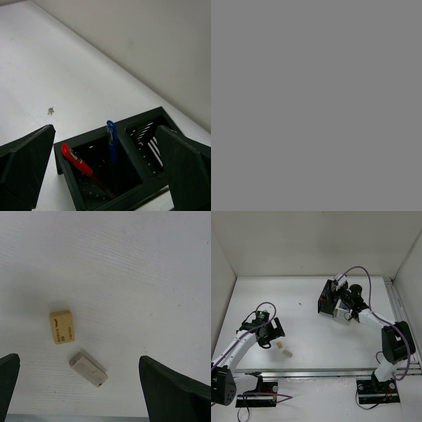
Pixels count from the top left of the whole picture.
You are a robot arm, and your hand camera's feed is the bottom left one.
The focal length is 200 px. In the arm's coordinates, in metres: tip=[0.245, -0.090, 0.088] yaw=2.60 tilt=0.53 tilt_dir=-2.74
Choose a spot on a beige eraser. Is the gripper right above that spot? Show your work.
Beige eraser: pixel (61, 326)
Where the gripper would land: (60, 327)
Gap right in the picture ~ 0.001 m
Gap up in the picture ~ 0.001 m
Picture right, in the arm's axes = (cos(yaw), sin(yaw)) = (cos(2.60), sin(2.60)) = (-0.857, 0.516)
Picture up, in the arm's axes = (-sin(yaw), cos(yaw)) = (-0.516, -0.857)
Move = gap right * picture right + gap up * picture up = 0.001 * (-0.857, 0.516) + 0.001 * (-0.516, -0.857) = (-0.001, 0.000) m
Target = tip + move = (0.245, -0.090) + (-0.001, 0.000) = (0.244, -0.090) m
Distance to move = sqrt((-0.001)**2 + 0.000**2) = 0.001 m
Lined up (within 0.02 m)? 0.001 < 0.02, so yes
